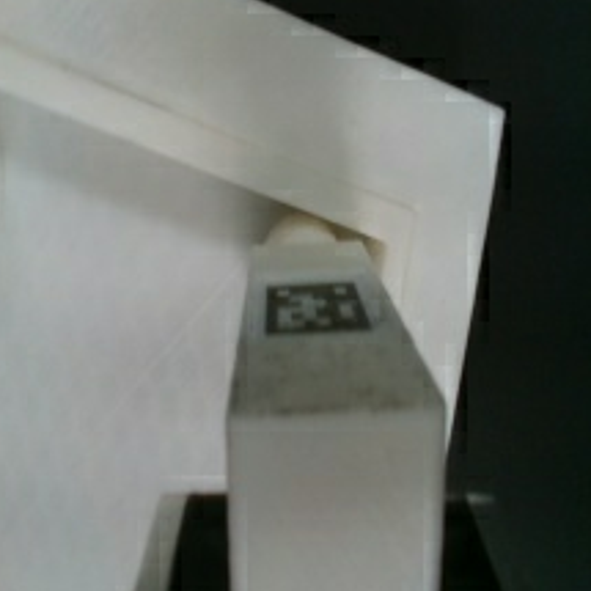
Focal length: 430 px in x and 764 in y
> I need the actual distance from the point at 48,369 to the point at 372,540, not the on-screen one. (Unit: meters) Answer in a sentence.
The vector from the point at 48,369 to the point at 372,540 has a length of 0.129 m.
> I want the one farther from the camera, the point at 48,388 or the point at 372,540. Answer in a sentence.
Of the point at 48,388 and the point at 372,540, the more distant from the viewpoint is the point at 48,388.
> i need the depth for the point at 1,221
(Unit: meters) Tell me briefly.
The depth at the point at 1,221 is 0.141 m.
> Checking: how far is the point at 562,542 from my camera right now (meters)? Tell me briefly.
The depth of the point at 562,542 is 0.167 m.
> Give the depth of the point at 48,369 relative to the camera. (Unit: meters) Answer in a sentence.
The point at 48,369 has a depth from the camera of 0.148 m.
